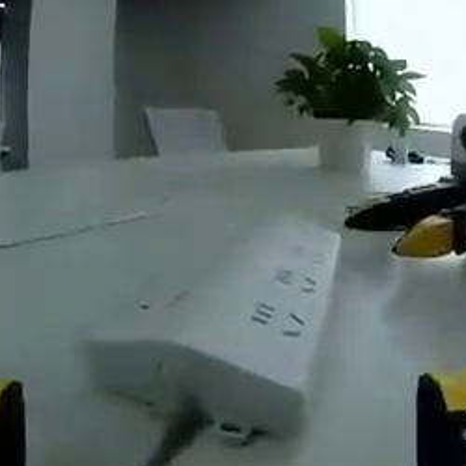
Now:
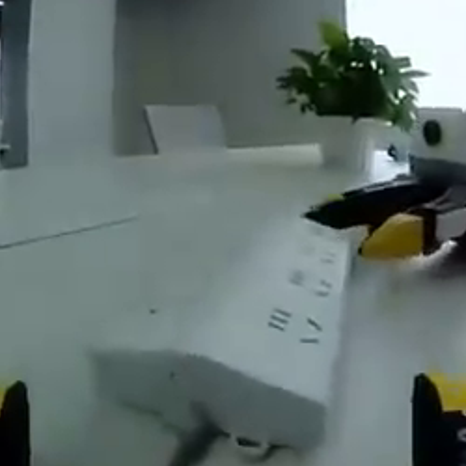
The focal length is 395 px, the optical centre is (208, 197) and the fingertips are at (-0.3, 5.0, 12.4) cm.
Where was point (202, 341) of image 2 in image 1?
[190, 334]
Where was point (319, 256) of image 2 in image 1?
[307, 255]
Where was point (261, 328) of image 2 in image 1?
[246, 322]
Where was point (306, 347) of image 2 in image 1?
[288, 340]
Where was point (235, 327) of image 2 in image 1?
[221, 321]
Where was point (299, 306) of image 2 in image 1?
[283, 302]
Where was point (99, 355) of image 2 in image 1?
[92, 347]
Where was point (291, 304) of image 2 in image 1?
[276, 300]
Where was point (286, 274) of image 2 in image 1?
[273, 272]
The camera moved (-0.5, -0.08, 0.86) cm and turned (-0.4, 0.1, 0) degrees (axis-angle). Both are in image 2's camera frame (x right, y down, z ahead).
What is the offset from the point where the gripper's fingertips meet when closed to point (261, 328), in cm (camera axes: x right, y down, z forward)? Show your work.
Match in image 1: (246, 322)
Lens distortion: small
With the camera's turn undone = (246, 322) rotated by (0.4, -0.1, 0) degrees = (245, 319)
Disparity in x = 245 − 261 = -16 px
Pixels from centre = 245 − 208 = 37 px
Depth = (focal length × move right − pixels from centre × move ahead) / disparity = (395 × (-0.5) − 37 × 0.86) / (-16) = (-197.5 − 31.82) / (-16) = -229.32 / (-16) = 14.3 cm
Right of the camera ≈ 2.0 cm
Down from the camera ≈ 5.0 cm
Offset = (right, down, depth) − fingertips = (2.0, 5.0, 14.3) − (-0.3, 5.0, 12.4) = (2.3, 0.0, 1.9) cm
Between the fingers? no
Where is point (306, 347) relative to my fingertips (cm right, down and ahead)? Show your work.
Match in image 1: (288, 340)
Lens distortion: too large to triangulate
Estimated depth ≈ 13.5 cm
Right of the camera ≈ 3.6 cm
Down from the camera ≈ 5.5 cm
Offset = (right, down, depth) − fingertips = (3.6, 5.5, 13.5) − (-0.3, 5.0, 12.4) = (3.9, 0.5, 1.1) cm
Between the fingers? maybe
